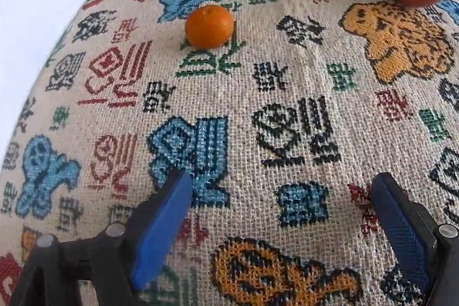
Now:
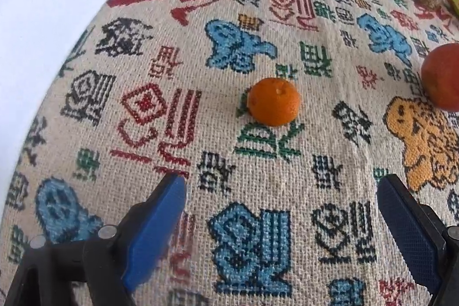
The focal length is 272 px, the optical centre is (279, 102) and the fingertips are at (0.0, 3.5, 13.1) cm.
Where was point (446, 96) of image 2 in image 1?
out of view
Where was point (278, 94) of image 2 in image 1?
[205, 15]
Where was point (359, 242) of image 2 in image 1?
[313, 140]
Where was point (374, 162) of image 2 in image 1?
[327, 59]
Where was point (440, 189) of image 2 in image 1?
[426, 79]
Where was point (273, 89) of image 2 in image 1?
[200, 14]
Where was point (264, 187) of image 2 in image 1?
[201, 99]
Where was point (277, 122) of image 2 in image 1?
[214, 43]
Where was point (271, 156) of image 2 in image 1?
[211, 72]
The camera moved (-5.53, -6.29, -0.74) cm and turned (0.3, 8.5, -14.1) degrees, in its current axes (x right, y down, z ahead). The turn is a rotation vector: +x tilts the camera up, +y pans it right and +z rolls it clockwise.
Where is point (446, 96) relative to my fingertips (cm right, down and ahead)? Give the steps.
In image 1: out of view, so can't triangulate
Estimated depth ≈ 21.4 cm
Right of the camera ≈ 15.2 cm
Down from the camera ≈ -0.6 cm
From the fingertips = (right, down, depth) - fingertips = (15.2, -0.6, 21.4) - (0.0, 3.5, 13.1) = (15.2, -4.1, 8.3) cm
Between the fingers? no
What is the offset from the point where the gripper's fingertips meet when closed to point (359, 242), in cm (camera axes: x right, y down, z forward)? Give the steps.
In image 1: (313, 140)
Lens distortion: too large to triangulate
Estimated depth ≈ 14.2 cm
Right of the camera ≈ 4.7 cm
Down from the camera ≈ 8.4 cm
From the fingertips = (right, down, depth) - fingertips = (4.7, 8.4, 14.2) - (0.0, 3.5, 13.1) = (4.7, 4.9, 1.1) cm
Between the fingers? no
